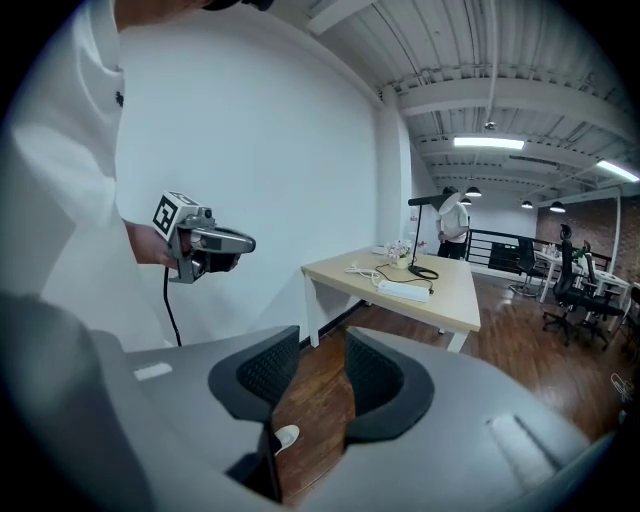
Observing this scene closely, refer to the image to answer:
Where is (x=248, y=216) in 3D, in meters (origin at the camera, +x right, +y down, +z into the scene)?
(-0.384, -0.200, 0.737)

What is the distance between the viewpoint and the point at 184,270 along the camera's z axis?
0.221m

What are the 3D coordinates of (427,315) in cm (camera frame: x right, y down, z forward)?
(40.6, 23.4, 48.6)

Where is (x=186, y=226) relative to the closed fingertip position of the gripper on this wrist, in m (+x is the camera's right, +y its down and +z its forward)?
(-0.217, -0.099, 0.093)

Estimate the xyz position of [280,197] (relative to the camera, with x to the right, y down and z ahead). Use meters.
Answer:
(-0.243, -0.337, 0.846)

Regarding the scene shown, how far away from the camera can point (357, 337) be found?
0.089m

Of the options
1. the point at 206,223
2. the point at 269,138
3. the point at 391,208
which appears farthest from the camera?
the point at 391,208

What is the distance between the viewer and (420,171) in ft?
11.045

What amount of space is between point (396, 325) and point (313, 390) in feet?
3.533

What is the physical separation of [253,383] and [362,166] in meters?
1.686

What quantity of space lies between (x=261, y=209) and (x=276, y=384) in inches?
32.73

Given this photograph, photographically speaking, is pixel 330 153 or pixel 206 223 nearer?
pixel 206 223

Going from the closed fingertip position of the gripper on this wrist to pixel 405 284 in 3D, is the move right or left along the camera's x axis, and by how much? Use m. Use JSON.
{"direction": "right", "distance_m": 0.399}

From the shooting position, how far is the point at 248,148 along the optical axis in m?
0.655

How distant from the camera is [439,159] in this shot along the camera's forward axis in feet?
10.770

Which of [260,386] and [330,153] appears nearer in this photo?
[260,386]

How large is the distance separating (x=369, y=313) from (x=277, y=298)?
1179 millimetres

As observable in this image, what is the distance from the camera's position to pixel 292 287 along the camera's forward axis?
1.012 metres

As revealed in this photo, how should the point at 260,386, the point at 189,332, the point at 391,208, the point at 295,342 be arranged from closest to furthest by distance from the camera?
the point at 260,386
the point at 295,342
the point at 189,332
the point at 391,208

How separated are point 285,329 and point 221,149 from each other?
86.4cm

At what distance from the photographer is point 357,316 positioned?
1609mm

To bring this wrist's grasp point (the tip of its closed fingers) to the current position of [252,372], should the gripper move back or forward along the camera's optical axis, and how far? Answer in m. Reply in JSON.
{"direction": "back", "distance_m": 0.042}

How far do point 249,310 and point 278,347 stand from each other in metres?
0.873

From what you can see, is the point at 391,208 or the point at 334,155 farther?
the point at 391,208

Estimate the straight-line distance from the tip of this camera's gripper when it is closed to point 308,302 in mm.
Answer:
1066

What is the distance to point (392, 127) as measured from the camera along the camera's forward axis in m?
1.426

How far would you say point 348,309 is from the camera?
61.77 inches
